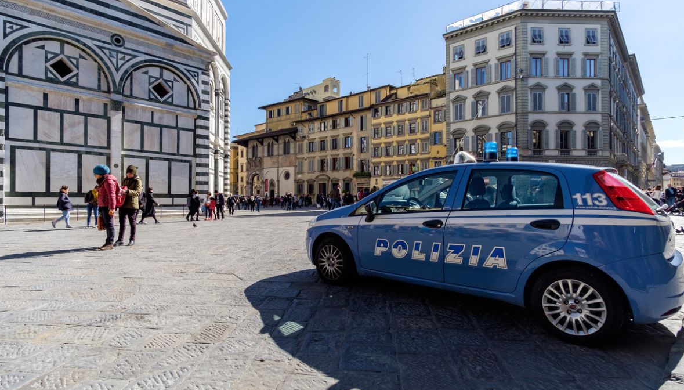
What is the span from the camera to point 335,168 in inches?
1971

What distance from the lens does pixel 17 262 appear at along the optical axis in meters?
6.10

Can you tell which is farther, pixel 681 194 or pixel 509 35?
pixel 509 35

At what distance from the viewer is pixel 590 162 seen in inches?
1304

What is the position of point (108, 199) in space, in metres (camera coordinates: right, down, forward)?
(-4.83, 0.09, 7.62)

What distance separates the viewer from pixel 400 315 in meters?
3.61

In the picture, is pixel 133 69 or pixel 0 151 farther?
pixel 133 69

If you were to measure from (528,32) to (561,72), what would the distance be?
469 centimetres

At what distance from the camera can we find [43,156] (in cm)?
1577

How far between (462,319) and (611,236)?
1.43m

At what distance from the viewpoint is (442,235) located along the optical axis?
11.9 ft

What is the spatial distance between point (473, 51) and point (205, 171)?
28.9 metres

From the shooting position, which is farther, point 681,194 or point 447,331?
point 681,194

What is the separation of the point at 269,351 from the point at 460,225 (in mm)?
2039

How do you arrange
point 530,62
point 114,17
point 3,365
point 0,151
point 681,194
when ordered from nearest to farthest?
point 3,365 → point 0,151 → point 114,17 → point 681,194 → point 530,62

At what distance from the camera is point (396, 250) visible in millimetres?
4019

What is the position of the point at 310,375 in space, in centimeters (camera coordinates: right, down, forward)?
(-21, 119, 243)

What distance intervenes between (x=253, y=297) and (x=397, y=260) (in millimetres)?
1681

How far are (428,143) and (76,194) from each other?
33282mm

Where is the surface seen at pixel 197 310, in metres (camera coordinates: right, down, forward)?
(-1.45, 1.16, 3.70)

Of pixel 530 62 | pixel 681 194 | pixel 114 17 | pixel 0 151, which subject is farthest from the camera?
pixel 530 62

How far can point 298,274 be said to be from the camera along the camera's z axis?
5.39m

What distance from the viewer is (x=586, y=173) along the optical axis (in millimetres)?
3123
